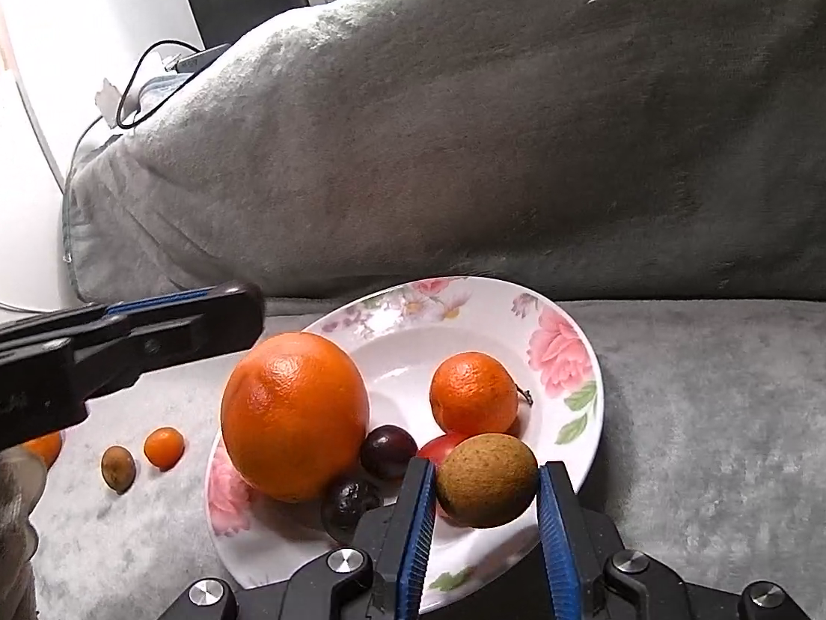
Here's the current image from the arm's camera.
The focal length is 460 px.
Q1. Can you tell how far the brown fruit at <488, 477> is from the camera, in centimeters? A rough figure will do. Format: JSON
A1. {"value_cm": 11}

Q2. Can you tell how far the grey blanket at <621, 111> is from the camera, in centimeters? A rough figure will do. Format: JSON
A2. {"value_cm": 18}

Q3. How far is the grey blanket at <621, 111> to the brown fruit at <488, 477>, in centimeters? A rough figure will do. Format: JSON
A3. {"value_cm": 16}

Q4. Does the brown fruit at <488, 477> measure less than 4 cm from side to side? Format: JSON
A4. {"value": true}

